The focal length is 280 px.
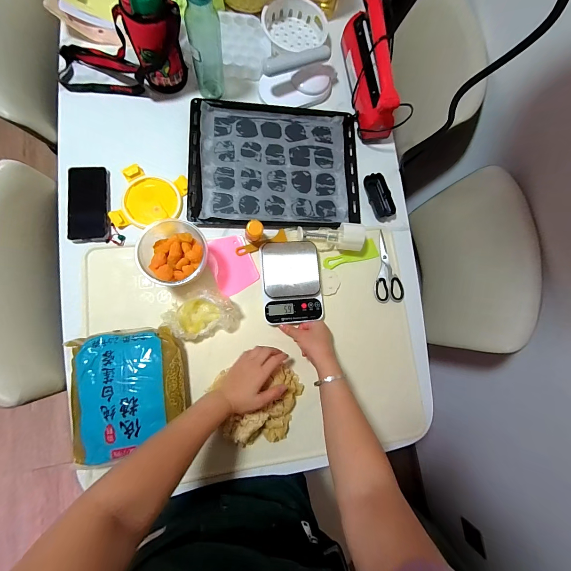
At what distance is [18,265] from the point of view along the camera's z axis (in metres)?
0.547

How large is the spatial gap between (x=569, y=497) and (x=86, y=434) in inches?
40.39

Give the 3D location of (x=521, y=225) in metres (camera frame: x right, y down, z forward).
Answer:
(0.547, -0.140, 0.645)

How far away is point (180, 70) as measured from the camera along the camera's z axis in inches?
24.56

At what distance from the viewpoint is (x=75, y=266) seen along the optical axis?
0.568 metres

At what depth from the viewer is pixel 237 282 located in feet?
2.012

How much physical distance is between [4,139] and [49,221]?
1086 mm

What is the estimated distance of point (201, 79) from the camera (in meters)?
0.628

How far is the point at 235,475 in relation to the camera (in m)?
0.547

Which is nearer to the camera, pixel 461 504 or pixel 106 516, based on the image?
pixel 106 516

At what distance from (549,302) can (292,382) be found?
0.626 metres

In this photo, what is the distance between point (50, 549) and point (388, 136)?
2.874 feet

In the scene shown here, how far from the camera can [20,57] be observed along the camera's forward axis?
56.9 cm

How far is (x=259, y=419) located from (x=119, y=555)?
0.289m

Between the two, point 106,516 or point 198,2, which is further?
point 198,2

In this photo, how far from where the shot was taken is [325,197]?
0.676m

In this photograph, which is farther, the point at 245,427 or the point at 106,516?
the point at 245,427

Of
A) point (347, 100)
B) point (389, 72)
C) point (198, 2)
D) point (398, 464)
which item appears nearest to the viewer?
point (198, 2)

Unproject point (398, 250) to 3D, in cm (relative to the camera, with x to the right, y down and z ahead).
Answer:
(27.5, -8.6, 68.1)

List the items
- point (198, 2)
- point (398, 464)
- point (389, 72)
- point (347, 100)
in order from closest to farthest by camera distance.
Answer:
1. point (198, 2)
2. point (389, 72)
3. point (347, 100)
4. point (398, 464)

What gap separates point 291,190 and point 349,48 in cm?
39.5

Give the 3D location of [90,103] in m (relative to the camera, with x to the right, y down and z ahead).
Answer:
(-0.432, -0.402, 0.617)

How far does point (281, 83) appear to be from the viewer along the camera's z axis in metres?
0.686
